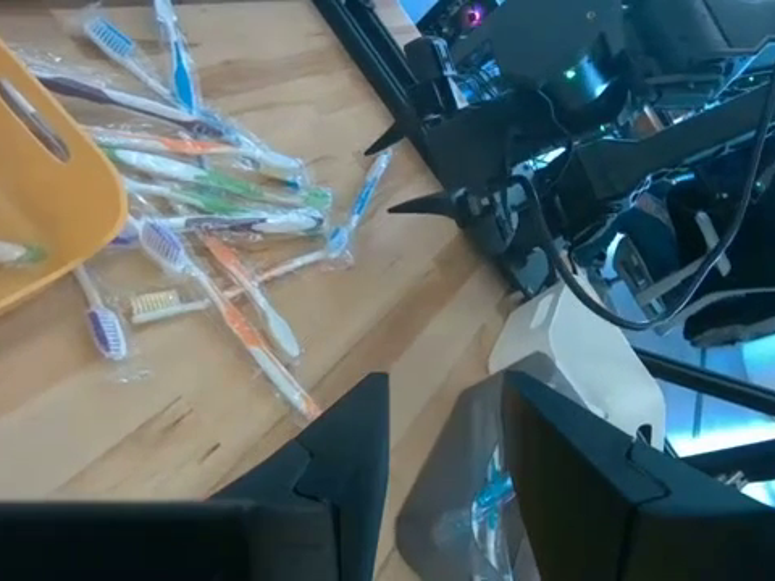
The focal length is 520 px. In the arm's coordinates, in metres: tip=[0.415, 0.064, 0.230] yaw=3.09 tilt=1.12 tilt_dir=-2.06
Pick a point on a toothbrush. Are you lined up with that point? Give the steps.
Toothbrush: pixel (280, 331)
Spot straight below the gripper: (109, 539)
Offset right in the picture ≈ 0.068 m
Offset up in the picture ≈ 0.143 m
Picture right, in the arm's axes = (cos(yaw), sin(yaw)) = (cos(3.09), sin(3.09)) = (-0.999, 0.052)
Picture up, in the arm's axes = (-sin(yaw), cos(yaw)) = (-0.052, -0.999)
Move = offset right × picture right + offset up × picture up = 0.068 × (-0.999, 0.052) + 0.143 × (-0.052, -0.999) = (-0.075, -0.139) m
Target = tip + move = (0.415, 0.064) + (-0.075, -0.139) = (0.340, -0.075) m
Length of the move = √((-0.075)² + (-0.139)²) = 0.158 m
Lined up (within 0.02 m)? 0.158 ≥ 0.02, so no
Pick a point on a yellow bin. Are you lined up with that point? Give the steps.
Yellow bin: pixel (36, 194)
Spot straight below the gripper: (109, 539)
Offset right in the picture ≈ -0.094 m
Offset up in the picture ≈ 0.149 m
Picture right, in the arm's axes = (cos(yaw), sin(yaw)) = (cos(3.09), sin(3.09)) = (-0.999, 0.052)
Picture up, in the arm's axes = (-sin(yaw), cos(yaw)) = (-0.052, -0.999)
Move = offset right × picture right + offset up × picture up = -0.094 × (-0.999, 0.052) + 0.149 × (-0.052, -0.999) = (0.086, -0.154) m
Target = tip + move = (0.415, 0.064) + (0.086, -0.154) = (0.501, -0.090) m
Length of the move = √(0.086² + (-0.154)²) = 0.176 m
Lined up (within 0.02 m)? 0.176 ≥ 0.02, so no
